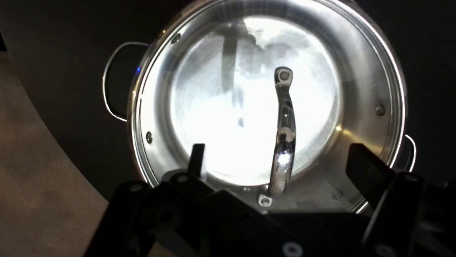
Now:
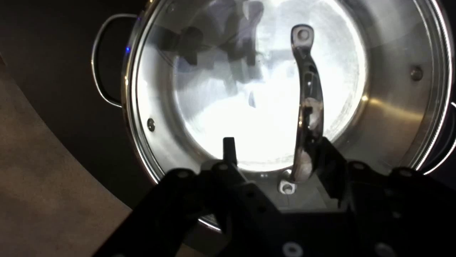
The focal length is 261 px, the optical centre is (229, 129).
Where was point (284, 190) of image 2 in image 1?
[262, 203]
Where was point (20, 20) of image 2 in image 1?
[35, 32]
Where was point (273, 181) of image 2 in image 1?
[253, 194]
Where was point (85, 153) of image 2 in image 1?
[82, 157]
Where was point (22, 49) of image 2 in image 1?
[34, 58]
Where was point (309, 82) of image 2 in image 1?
[285, 115]
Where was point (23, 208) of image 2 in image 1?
[2, 208]
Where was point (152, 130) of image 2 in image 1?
[150, 142]
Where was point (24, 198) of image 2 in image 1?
[4, 197]
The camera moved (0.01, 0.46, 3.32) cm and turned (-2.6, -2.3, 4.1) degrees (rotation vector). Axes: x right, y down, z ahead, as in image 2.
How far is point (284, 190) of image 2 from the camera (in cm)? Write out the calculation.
Same point in image 1: (262, 203)
Lens distortion: small
Without the rotation = (262, 203) rotated by (2.6, 2.3, -4.1) degrees = (277, 188)
Shift in x = 277 - 284 = -7 px, too small to triangulate
Estimated depth ≈ 20.0 cm
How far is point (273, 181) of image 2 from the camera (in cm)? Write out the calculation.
Same point in image 1: (253, 194)
Lens distortion: small
Without the rotation = (253, 194) rotated by (2.6, 2.3, -4.1) degrees = (267, 180)
Shift in x = 267 - 273 = -6 px, too small to triangulate
Estimated depth ≈ 32.1 cm
